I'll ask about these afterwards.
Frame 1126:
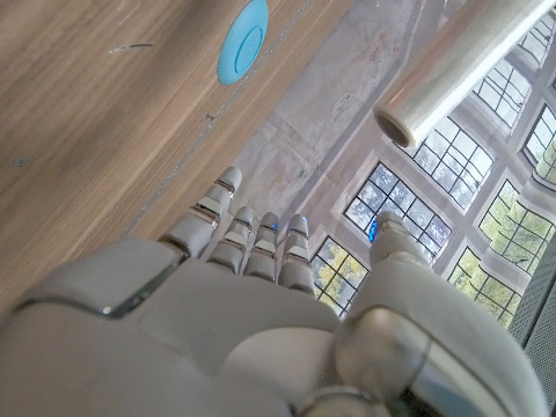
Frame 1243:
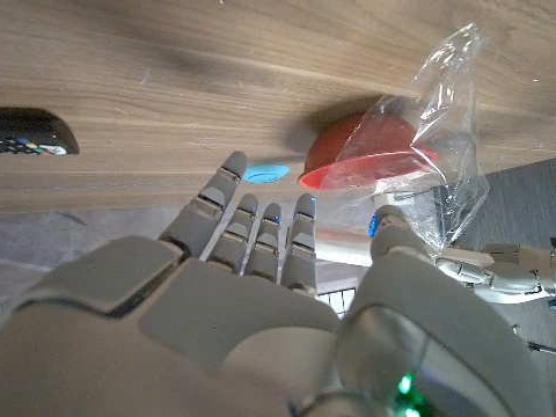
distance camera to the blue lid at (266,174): 46 centimeters
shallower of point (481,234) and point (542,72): point (542,72)
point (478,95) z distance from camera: 28 centimeters
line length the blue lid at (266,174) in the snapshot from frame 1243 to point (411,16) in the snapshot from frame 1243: 32 centimeters
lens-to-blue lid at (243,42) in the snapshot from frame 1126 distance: 30 centimeters
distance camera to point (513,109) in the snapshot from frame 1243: 32 centimeters
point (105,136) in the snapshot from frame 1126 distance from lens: 21 centimeters
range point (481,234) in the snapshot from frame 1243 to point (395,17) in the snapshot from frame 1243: 221 centimeters
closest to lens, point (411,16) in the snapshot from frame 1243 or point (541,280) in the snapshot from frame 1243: point (411,16) in the snapshot from frame 1243
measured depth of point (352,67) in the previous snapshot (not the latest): 72 centimeters
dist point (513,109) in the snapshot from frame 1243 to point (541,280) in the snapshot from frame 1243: 21 centimeters
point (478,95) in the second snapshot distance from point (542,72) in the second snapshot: 5 centimeters
